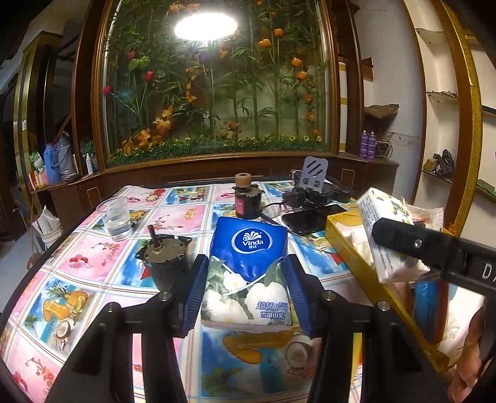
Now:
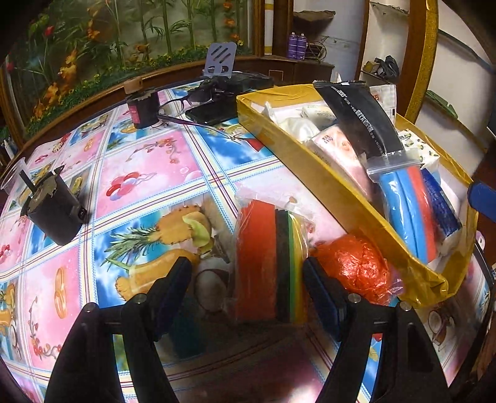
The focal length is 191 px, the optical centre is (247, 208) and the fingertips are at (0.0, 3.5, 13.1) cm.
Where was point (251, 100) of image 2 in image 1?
[337, 220]
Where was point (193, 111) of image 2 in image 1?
[288, 217]
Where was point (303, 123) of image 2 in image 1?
[373, 248]
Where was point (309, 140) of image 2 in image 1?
[376, 264]
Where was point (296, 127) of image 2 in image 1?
[368, 250]
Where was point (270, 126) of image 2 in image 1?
[349, 247]
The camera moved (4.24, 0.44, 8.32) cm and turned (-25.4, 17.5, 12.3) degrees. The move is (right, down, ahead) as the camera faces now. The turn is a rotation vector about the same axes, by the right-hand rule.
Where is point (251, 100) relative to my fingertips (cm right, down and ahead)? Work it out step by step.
Match in image 1: (337, 220)
Lens distortion: too large to triangulate
Depth ≈ 24.4 cm
Right of the camera ≈ 0.7 cm
Down from the camera ≈ -15.7 cm
From the fingertips = (right, down, depth) - fingertips = (0.7, -15.7, 24.4) - (0.0, 3.5, 13.1) = (0.7, -19.2, 11.3) cm
Between the fingers? no
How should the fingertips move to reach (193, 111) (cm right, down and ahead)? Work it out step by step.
Match in image 1: (288, 217)
Lens distortion: too large to triangulate
Depth ≈ 28.0 cm
Right of the camera ≈ -8.9 cm
Down from the camera ≈ -16.1 cm
From the fingertips = (right, down, depth) - fingertips = (-8.9, -16.1, 28.0) - (0.0, 3.5, 13.1) = (-8.9, -19.6, 14.9) cm
Between the fingers? no
